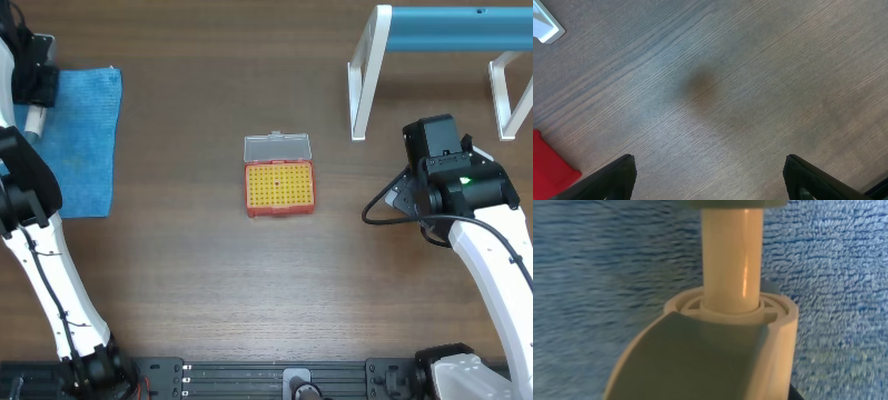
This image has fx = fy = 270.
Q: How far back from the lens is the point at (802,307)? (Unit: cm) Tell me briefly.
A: Approximately 11.2cm.
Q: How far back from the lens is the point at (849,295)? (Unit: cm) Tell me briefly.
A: Approximately 10.7cm.
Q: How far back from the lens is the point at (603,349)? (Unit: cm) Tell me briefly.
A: Approximately 13.4cm.
